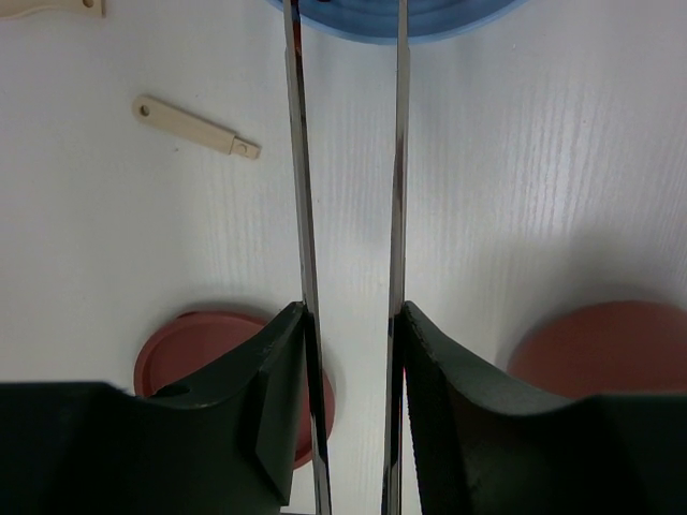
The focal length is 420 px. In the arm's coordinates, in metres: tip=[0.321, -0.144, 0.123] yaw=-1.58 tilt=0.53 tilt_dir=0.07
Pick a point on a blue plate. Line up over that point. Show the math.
Blue plate: at (359, 20)
Going straight down, the gripper lands at: (362, 228)
Error right in the picture ≈ -0.001 m
Error up in the picture ≈ 0.108 m
Picture right, in the arm's axes = (cos(yaw), sin(yaw)) = (cos(-1.58), sin(-1.58)) = (-0.009, -1.000)
Picture up, in the arm's axes = (-sin(yaw), cos(yaw)) = (1.000, -0.009)
Move = error right × picture right + error up × picture up = -0.001 × (-0.009, -1.000) + 0.108 × (1.000, -0.009) = (0.108, 0.000) m
New position = tip + move = (0.321, -0.144) + (0.108, 0.000) = (0.429, -0.144) m
Length of the move = √(0.108² + 0.000²) = 0.108 m
Lined up before the move (within 0.02 m)? 0.108 ≥ 0.02, so no
